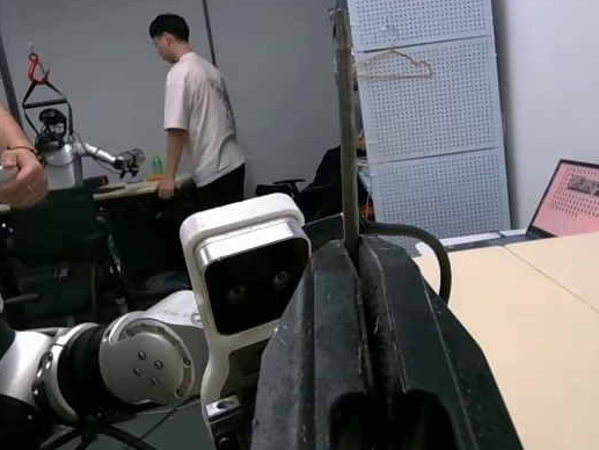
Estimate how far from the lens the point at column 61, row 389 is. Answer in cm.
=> 27.4
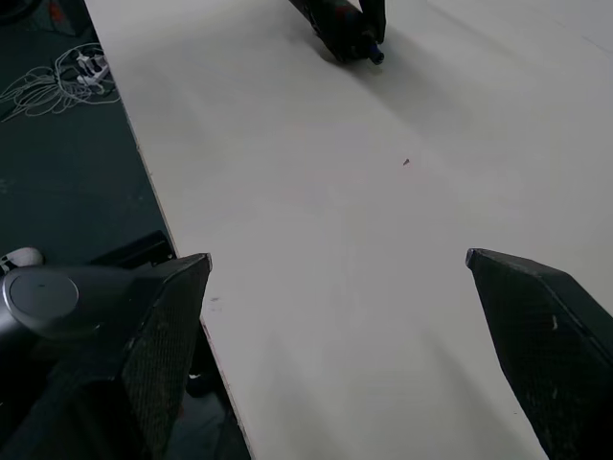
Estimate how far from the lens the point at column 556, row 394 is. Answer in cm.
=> 6.7
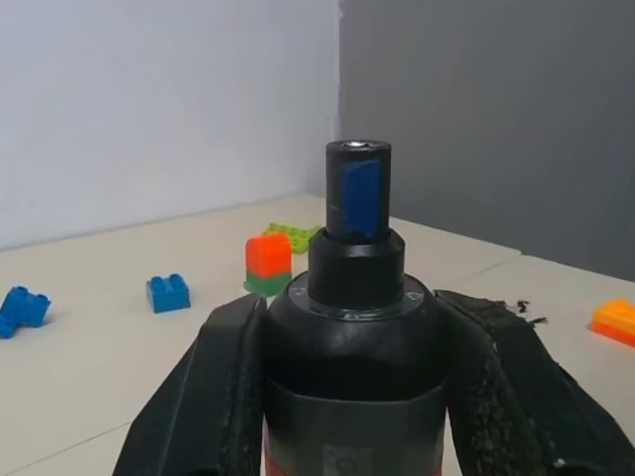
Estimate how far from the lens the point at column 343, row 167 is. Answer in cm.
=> 8.0
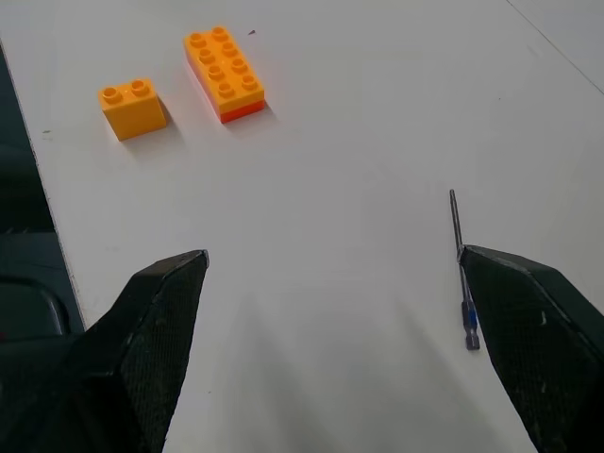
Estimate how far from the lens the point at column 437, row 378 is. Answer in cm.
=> 18.0
